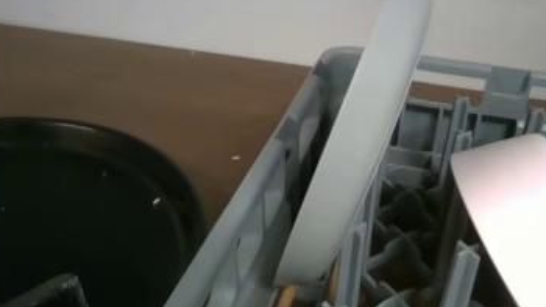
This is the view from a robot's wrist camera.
> The plate at (361, 120) — depth?
208 millimetres
> What depth does the camera see point (36, 240) at?
369 millimetres
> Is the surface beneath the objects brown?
Yes, it's brown.
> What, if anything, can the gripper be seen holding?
Nothing can clearly be seen held in the gripper.
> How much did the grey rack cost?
The photo can't show what the grey rack cost, so I can't tell.
> How far into the scene is point (275, 228), counting from the camera?
290 millimetres
